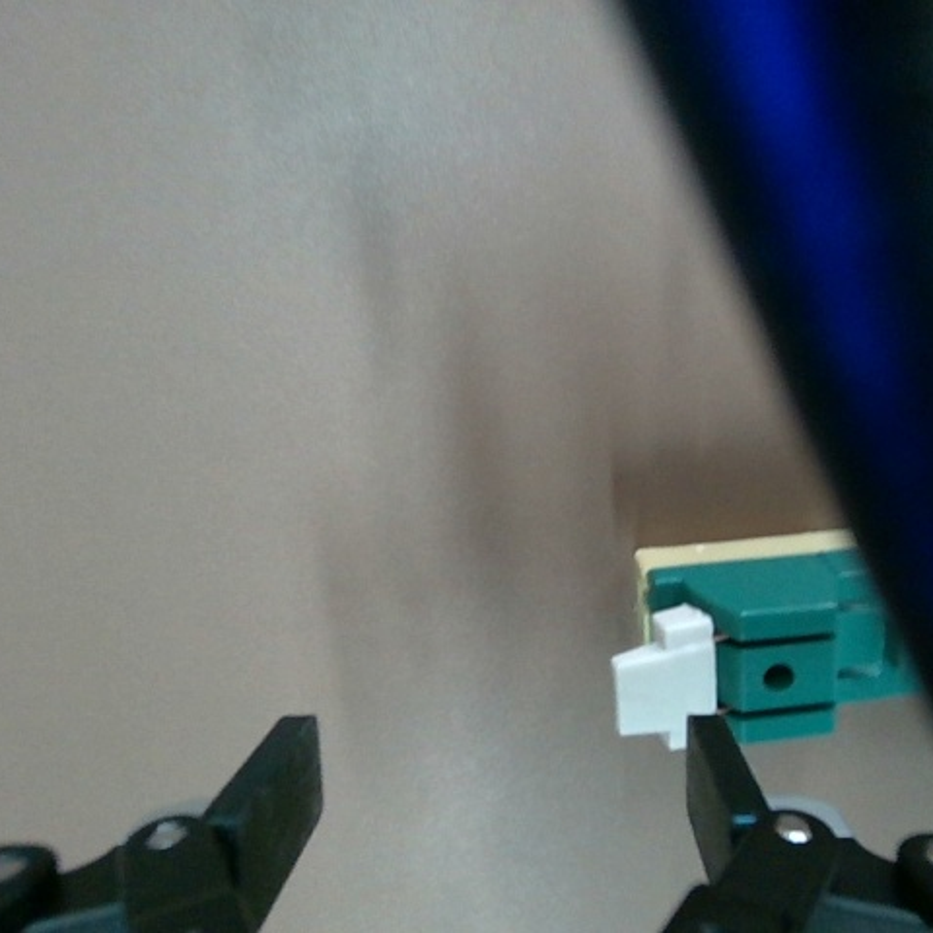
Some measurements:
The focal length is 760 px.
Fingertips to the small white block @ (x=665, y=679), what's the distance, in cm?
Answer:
5.3 centimetres.
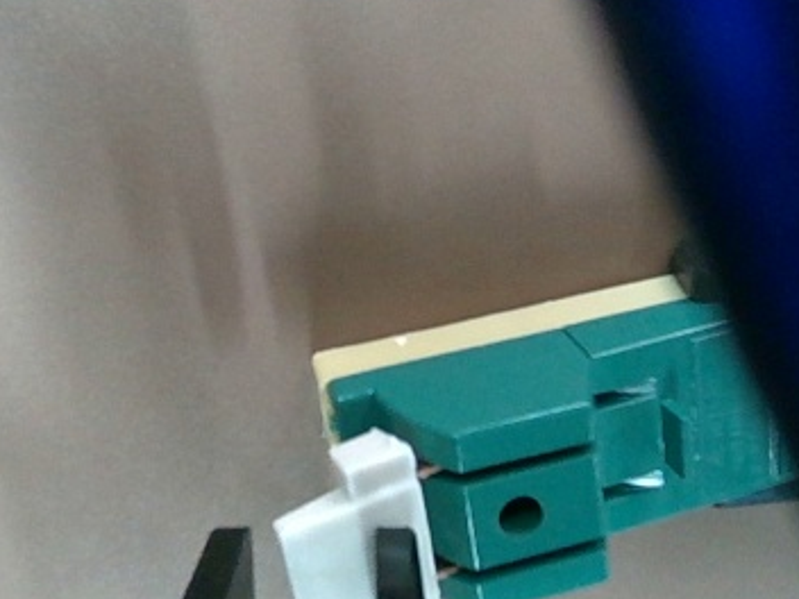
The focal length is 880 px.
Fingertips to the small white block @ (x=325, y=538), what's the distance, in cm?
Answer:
1.3 centimetres.
